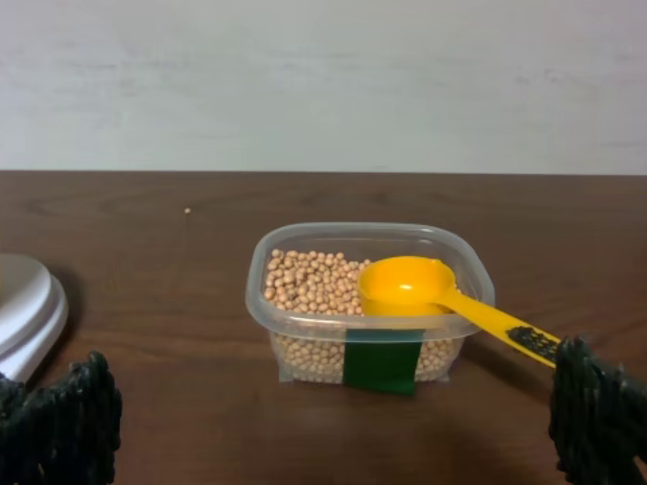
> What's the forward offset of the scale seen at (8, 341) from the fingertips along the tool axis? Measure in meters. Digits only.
0.158
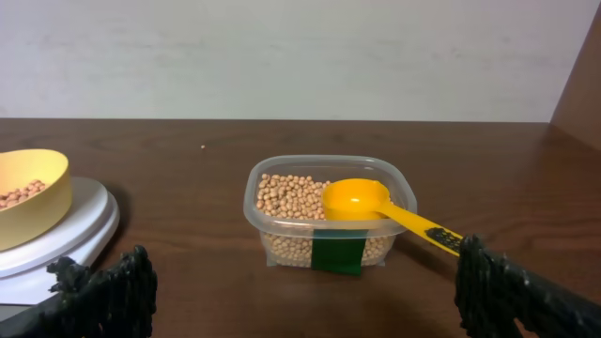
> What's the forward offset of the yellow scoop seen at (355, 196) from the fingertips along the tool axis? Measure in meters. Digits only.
0.188
